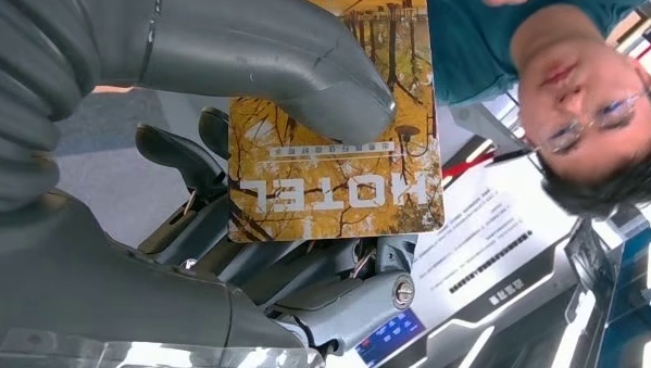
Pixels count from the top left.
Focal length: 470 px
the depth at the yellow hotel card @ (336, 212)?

~0.12 meters.

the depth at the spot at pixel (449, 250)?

~7.15 meters.

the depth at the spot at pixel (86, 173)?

~2.17 meters.

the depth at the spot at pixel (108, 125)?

~2.00 meters.

